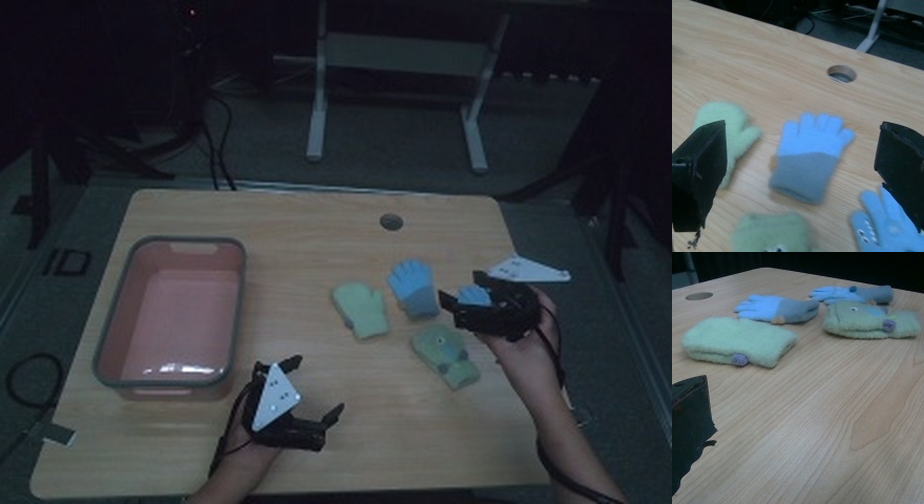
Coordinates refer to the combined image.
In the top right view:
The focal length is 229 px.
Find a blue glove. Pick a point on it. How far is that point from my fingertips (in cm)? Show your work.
Where the fingertips would meet: pixel (796, 143), depth ≈ 11.2 cm
Blue glove: pixel (811, 152), depth ≈ 26.5 cm
Forward = object depth − fingertip depth = 26.5 − 11.2 = 15.3 cm
Right of the fingertips ≈ 2.9 cm
Down from the fingertips ≈ 2.2 cm
Distance = √(forward² + right² + down²) = √(15.3² + 2.9² + 2.2²) = 15.7 cm
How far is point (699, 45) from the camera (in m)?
0.434
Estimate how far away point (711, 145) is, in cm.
8.3
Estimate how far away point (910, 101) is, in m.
0.344
